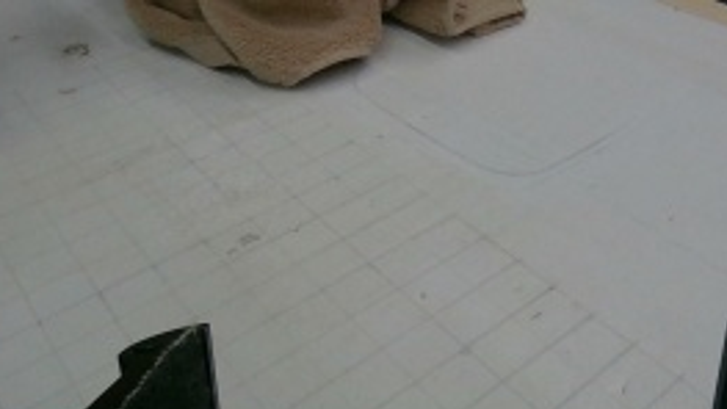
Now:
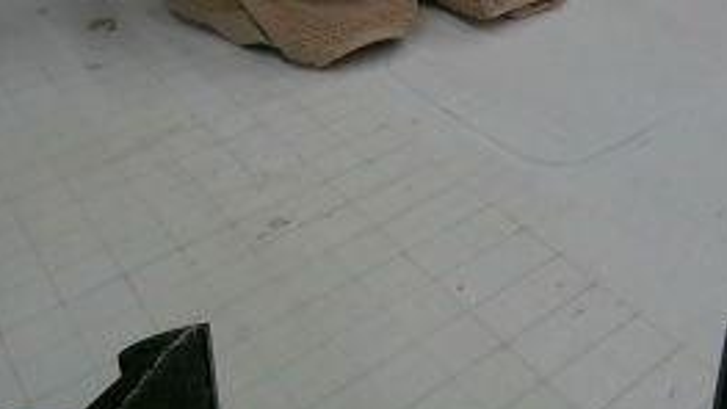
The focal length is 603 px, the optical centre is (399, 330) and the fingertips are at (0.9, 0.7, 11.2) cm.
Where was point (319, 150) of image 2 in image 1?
[288, 167]
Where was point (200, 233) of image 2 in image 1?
[173, 250]
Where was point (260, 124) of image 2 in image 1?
[231, 144]
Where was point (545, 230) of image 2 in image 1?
[505, 238]
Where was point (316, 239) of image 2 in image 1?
[285, 252]
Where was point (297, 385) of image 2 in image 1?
[268, 392]
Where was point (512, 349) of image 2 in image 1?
[473, 352]
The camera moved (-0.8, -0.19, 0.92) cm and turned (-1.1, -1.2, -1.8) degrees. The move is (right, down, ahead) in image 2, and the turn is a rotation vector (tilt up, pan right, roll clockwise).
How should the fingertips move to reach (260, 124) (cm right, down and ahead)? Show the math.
Match in image 1: (231, 144)
Lens distortion: small, but the shift is too small to rely on once the turn is undone
Estimated depth: about 30.0 cm
Right of the camera = (x - centre x) * depth / focal length = (260 - 399) * 30.0 / 603 = -6.9 cm
Down from the camera = (y - centre y) * depth / focal length = (124 - 330) * 30.0 / 603 = -10.2 cm
From the fingertips = (right, down, depth) - fingertips = (-6.9, -10.2, 30.0) - (0.9, 0.7, 11.2) = (-7.8, -10.9, 18.8) cm
Between the fingers? no
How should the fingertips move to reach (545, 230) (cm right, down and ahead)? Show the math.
Match in image 1: (505, 238)
Lens distortion: small
With the camera's turn undone = (505, 238) rotated by (1.1, 1.2, 1.8) degrees = (521, 229)
Shift in x = 521 - 545 = -24 px
Pixels from centre = 521 - 399 = 122 px
Depth = (focal length * move right - pixels from centre * move ahead) / shift = (603 * (-0.8) - 122 * 0.92) / (-24) = (-482.4 - 112.24) / (-24) = -594.64 / (-24) = 24.8 cm
Right of the camera = (x - centre x) * depth / focal length = (545 - 399) * 24.8 / 603 = 6.0 cm
Down from the camera = (y - centre y) * depth / focal length = (230 - 330) * 24.8 / 603 = -4.1 cm
From the fingertips = (right, down, depth) - fingertips = (6.0, -4.1, 24.8) - (0.9, 0.7, 11.2) = (5.1, -4.8, 13.6) cm
Between the fingers? no
